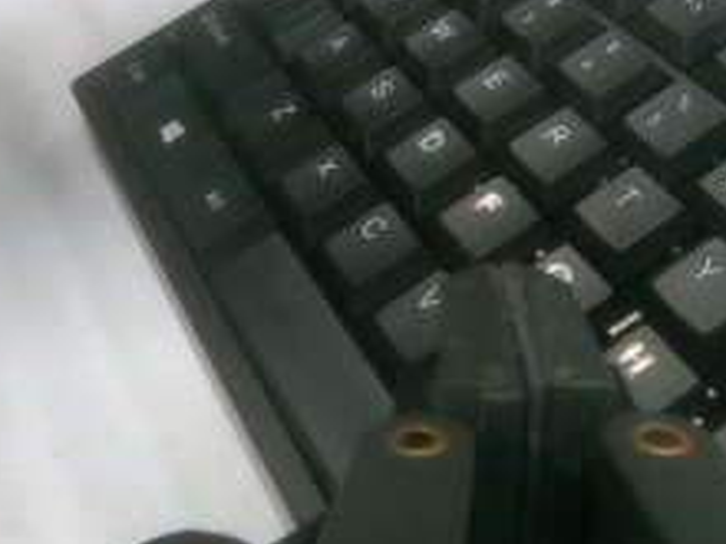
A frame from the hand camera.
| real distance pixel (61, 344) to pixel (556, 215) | 107 millimetres |
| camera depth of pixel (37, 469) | 145 millimetres |
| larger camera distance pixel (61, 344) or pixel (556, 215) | pixel (61, 344) |
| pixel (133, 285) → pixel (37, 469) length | 42 millimetres |
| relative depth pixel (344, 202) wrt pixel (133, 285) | -26 millimetres |
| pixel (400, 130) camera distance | 142 millimetres |
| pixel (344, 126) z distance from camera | 147 millimetres |
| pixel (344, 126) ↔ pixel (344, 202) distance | 20 millimetres |
